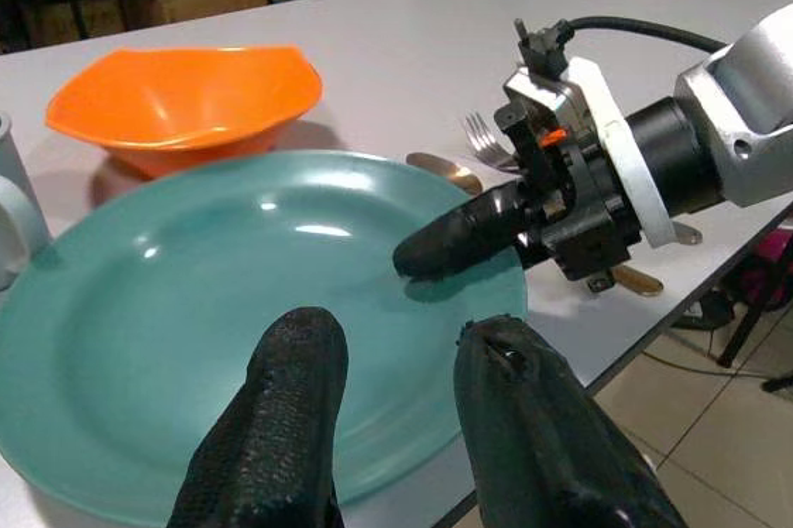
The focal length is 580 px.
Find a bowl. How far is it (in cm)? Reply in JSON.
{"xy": [185, 99], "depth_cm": 42.4}
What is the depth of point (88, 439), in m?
0.201
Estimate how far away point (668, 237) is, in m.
0.214
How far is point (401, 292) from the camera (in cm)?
27.1
